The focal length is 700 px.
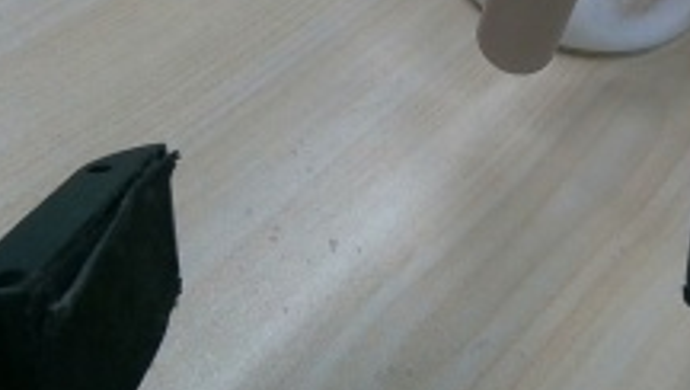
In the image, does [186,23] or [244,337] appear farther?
[186,23]

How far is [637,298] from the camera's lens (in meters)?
0.147

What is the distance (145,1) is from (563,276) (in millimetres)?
126

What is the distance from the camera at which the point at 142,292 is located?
0.088 m

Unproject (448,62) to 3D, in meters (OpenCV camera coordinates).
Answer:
(0.027, -0.035, 0.179)

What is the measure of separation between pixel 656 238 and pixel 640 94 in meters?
0.043

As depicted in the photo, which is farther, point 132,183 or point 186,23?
point 186,23

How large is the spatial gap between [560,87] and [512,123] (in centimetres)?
1.9

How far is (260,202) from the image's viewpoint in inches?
6.04

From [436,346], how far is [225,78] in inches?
3.23

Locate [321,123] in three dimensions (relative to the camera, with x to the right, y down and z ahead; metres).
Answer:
(-0.006, -0.017, 0.166)

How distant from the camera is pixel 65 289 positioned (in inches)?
2.78

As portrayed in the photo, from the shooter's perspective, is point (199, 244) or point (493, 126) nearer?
point (199, 244)

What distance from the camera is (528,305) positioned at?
0.144 meters

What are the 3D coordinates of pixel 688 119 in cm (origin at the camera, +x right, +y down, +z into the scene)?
(8.9, -1.9, 17.3)

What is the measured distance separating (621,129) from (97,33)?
0.135 metres

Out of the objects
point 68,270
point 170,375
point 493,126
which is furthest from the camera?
point 493,126

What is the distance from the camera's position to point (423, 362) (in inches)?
5.39

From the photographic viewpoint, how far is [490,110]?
17.1 centimetres

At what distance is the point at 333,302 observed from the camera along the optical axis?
14.2 centimetres

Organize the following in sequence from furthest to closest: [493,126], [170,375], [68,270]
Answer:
[493,126]
[170,375]
[68,270]

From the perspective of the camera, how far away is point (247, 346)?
137mm

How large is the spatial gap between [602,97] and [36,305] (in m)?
0.150
